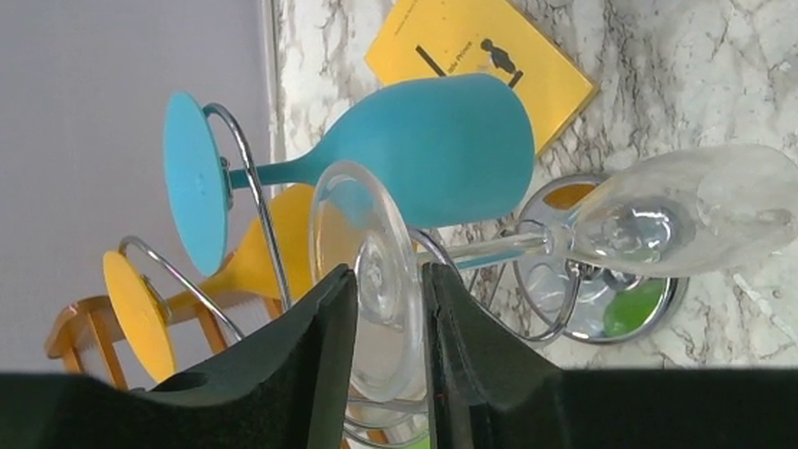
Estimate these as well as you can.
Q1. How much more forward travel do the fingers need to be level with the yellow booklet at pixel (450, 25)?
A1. Around 38.3 centimeters to go.

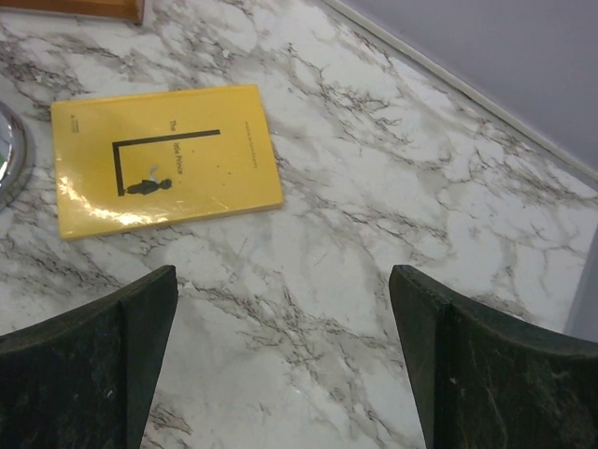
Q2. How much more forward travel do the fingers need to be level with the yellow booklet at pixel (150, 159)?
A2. Around 21.2 centimeters to go.

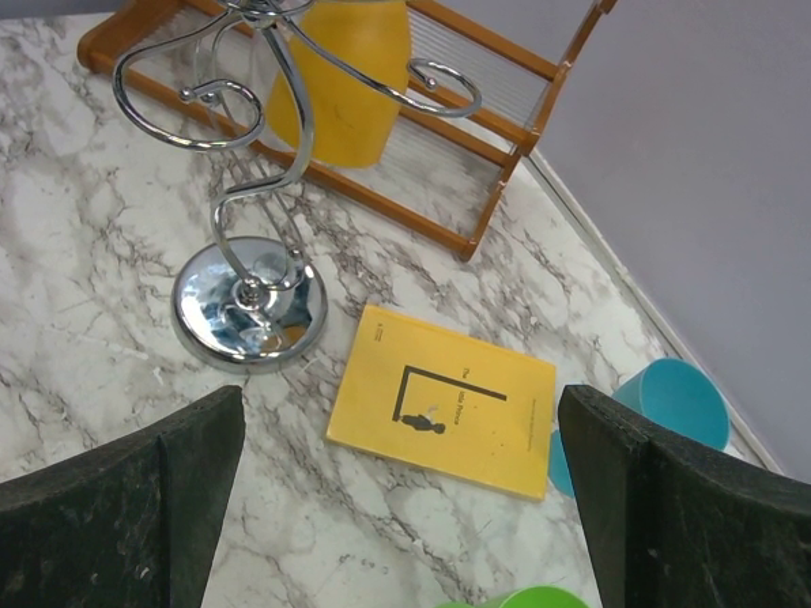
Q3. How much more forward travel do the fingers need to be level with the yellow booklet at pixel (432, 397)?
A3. Around 20.0 centimeters to go.

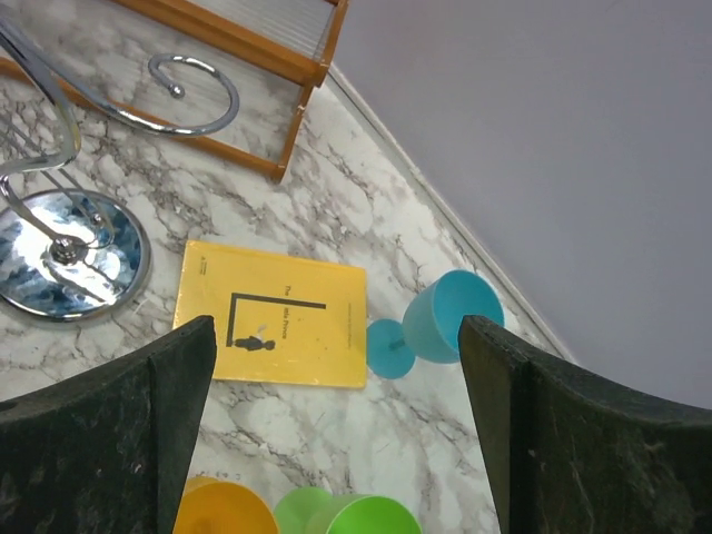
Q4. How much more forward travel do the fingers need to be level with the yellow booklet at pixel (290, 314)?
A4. Around 19.7 centimeters to go.

